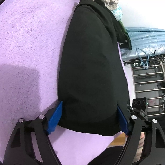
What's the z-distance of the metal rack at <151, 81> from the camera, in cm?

90.2 cm

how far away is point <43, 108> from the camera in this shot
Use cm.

8.8 cm

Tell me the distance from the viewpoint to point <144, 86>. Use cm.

98.6 cm

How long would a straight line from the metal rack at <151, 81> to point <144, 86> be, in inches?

6.5 in

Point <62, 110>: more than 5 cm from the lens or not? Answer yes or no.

Yes

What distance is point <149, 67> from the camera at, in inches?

37.1 in

